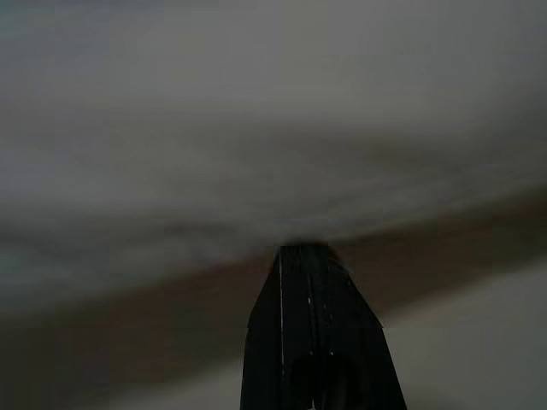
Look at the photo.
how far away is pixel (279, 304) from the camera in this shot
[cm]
Roughly 7.3cm.
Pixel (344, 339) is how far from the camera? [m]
Pixel (344, 339) sits about 0.066m away.
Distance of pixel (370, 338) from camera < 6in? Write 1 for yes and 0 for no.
1
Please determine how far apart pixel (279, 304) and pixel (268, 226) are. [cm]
The distance is about 2.2cm.
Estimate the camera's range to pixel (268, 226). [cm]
Depth: 8.9cm.
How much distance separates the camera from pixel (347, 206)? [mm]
Maybe 89mm.
